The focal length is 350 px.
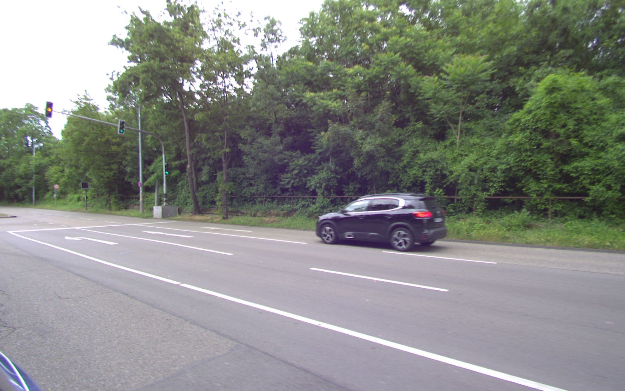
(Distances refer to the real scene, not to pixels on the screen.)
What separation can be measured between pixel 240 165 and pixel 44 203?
164ft

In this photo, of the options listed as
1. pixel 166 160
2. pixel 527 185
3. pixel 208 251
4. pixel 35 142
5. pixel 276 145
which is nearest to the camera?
pixel 208 251

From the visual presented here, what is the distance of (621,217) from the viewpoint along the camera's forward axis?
11.3 m

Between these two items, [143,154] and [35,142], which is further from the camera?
[35,142]

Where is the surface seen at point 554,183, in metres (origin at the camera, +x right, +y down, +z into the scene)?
(8.16, -0.40, 12.28)

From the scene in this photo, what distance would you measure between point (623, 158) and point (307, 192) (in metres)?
13.6

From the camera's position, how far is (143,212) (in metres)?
30.8

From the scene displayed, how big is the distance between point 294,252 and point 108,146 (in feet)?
107

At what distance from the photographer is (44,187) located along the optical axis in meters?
58.3

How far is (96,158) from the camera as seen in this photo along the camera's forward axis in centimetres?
3338

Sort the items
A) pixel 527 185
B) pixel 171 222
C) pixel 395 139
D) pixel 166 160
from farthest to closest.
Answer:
1. pixel 166 160
2. pixel 171 222
3. pixel 395 139
4. pixel 527 185

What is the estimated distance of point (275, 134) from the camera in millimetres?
24348

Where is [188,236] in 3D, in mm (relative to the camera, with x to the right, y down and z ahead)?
(-5168, 1664, 14421)

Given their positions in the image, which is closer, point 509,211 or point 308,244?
point 308,244

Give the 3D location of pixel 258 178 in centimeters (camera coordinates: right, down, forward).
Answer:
(-376, -114, 2443)

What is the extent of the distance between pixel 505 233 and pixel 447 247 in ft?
10.9

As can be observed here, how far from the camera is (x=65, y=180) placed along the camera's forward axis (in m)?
51.4

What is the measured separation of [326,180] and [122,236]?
33.0 feet

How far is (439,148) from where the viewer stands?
589 inches

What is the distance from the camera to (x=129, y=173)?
34886 millimetres

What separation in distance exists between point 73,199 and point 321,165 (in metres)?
44.6

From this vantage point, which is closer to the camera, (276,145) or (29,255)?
(29,255)

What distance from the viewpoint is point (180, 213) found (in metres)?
28.5
